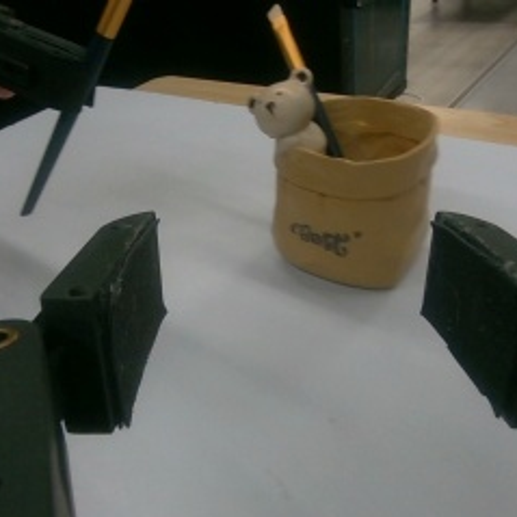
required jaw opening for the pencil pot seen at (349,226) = 2.9 inches
